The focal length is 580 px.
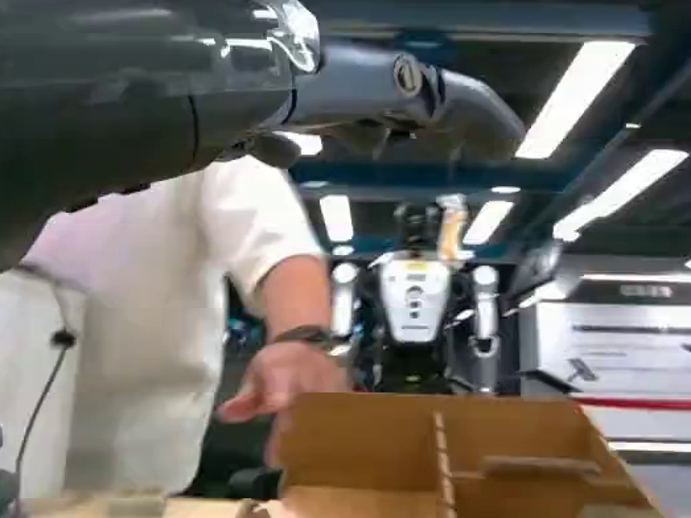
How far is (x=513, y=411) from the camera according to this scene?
1.152 feet

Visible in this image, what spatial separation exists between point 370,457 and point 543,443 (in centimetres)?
10.7

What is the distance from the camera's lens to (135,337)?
811 millimetres

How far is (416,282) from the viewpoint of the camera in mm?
2232

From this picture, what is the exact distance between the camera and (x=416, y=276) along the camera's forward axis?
2236 millimetres

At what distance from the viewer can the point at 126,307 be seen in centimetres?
80.9

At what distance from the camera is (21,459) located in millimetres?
627

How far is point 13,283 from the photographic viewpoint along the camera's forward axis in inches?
24.83

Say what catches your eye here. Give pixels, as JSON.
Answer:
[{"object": "box", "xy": [436, 489]}]

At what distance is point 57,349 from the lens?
705 mm

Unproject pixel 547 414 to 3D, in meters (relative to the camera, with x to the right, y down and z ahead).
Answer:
(0.125, 0.096, 0.348)

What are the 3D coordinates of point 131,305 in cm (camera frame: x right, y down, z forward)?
(-30.0, 6.6, 81.1)
